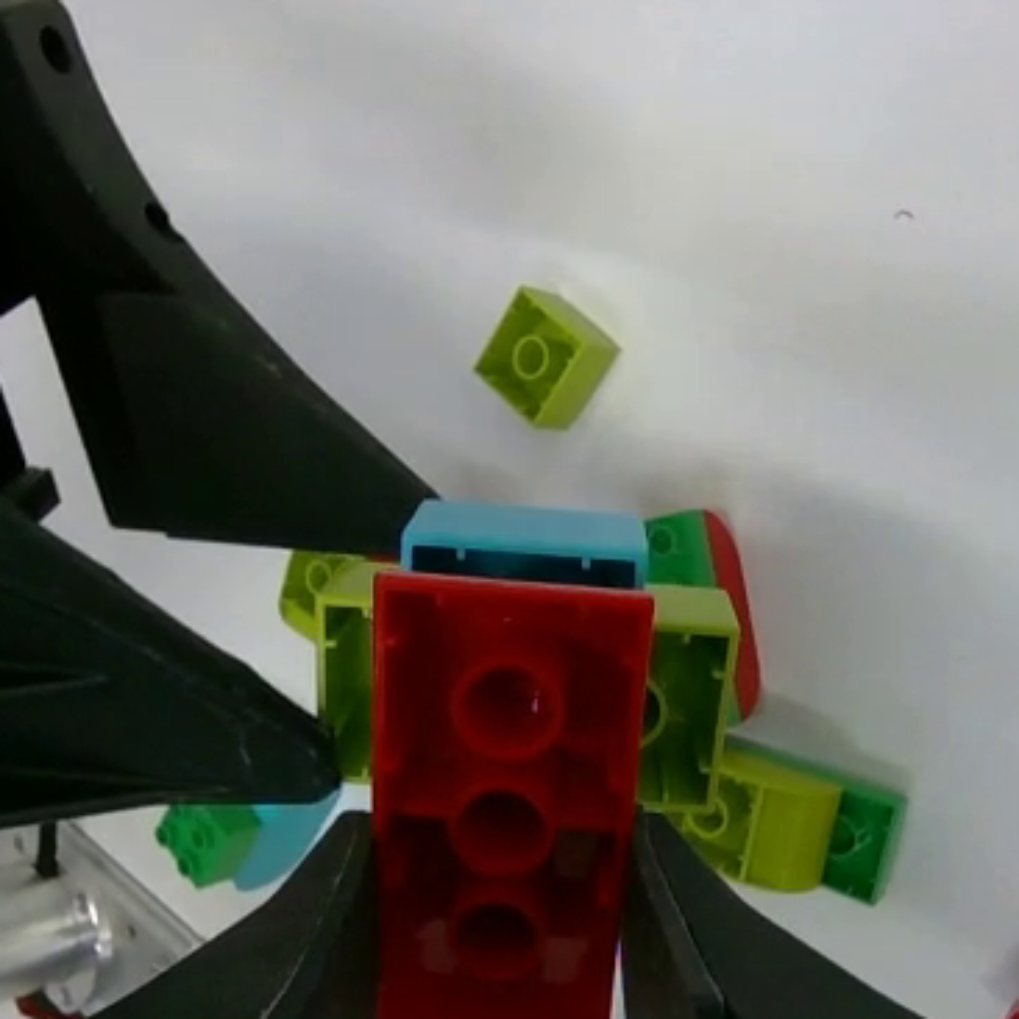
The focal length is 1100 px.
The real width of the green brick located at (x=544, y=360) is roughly 0.037 meters.
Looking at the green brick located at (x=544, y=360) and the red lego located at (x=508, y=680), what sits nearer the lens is the red lego.
